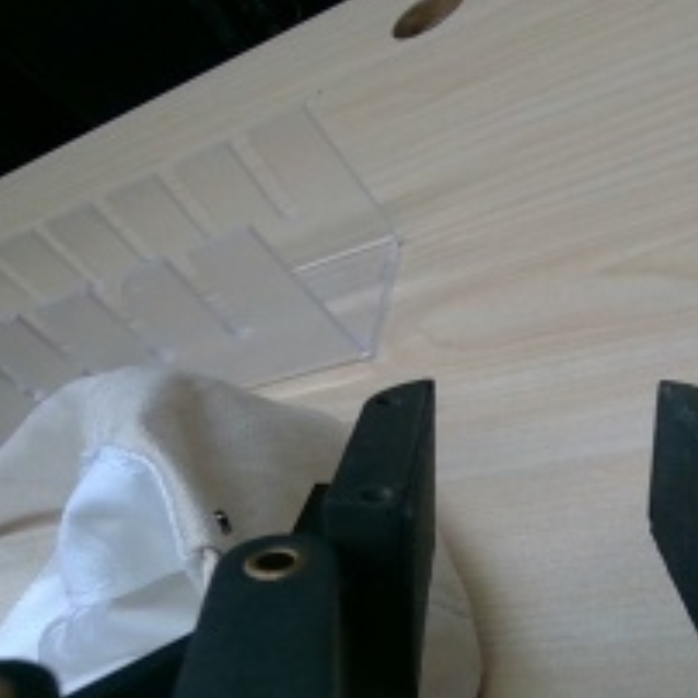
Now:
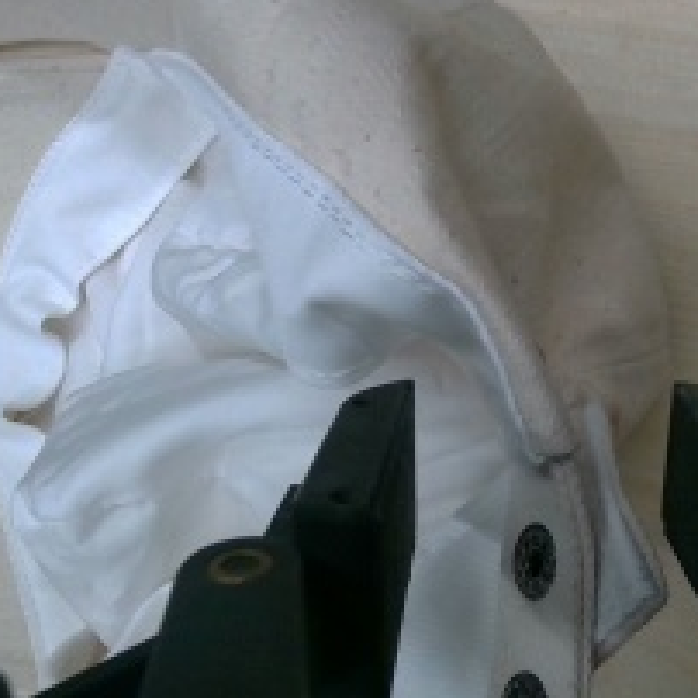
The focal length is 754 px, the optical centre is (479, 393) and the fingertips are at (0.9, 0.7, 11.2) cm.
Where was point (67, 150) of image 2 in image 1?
[26, 606]
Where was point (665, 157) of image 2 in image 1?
[471, 498]
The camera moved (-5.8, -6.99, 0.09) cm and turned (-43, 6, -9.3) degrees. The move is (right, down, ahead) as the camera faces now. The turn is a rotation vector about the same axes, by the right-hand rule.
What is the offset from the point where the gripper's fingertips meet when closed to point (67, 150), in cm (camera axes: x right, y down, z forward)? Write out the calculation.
Match in image 1: (26, 606)
Lens distortion: small
Without the rotation = (26, 606) rotated by (43, -6, 9.3) degrees = (-142, -108)
Disparity in y = -108 - 150 = -258 px
Pixels from centre = -108 - 393 = -501 px
Depth = (focal length × move down - pixels from centre × move ahead) / disparity = (754 × (-6.99) - (-501) × 0.09) / (-258) = (-5270.46 - (-45.09)) / (-258) = -5225.37 / (-258) = 20.3 cm
Right of the camera = (x - centre x) × depth / focal length = (67 - 479) × 20.3 / 754 = -11.1 cm
Down from the camera = (y - centre y) × depth / focal length = (150 - 393) × 20.3 / 754 = -6.5 cm
From the fingertips = (right, down, depth) - fingertips = (-11.1, -6.5, 20.3) - (0.9, 0.7, 11.2) = (-12.0, -7.2, 9.1) cm
Between the fingers? no
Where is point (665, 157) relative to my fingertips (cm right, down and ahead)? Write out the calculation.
Match in image 1: (471, 498)
Lens distortion: small
Without the rotation = (471, 498) rotated by (43, -6, 9.3) degrees = (412, -147)
Disparity in y = -147 - 157 = -304 px
Pixels from centre = -147 - 393 = -540 px
Depth = (focal length × move down - pixels from centre × move ahead) / disparity = (754 × (-6.99) - (-540) × 0.09) / (-304) = (-5270.46 - (-48.6)) / (-304) = -5221.86 / (-304) = 17.2 cm
Right of the camera = (x - centre x) × depth / focal length = (665 - 479) × 17.2 / 754 = 4.2 cm
Down from the camera = (y - centre y) × depth / focal length = (157 - 393) × 17.2 / 754 = -5.4 cm
From the fingertips = (right, down, depth) - fingertips = (4.2, -5.4, 17.2) - (0.9, 0.7, 11.2) = (3.3, -6.1, 6.0) cm
Between the fingers? no
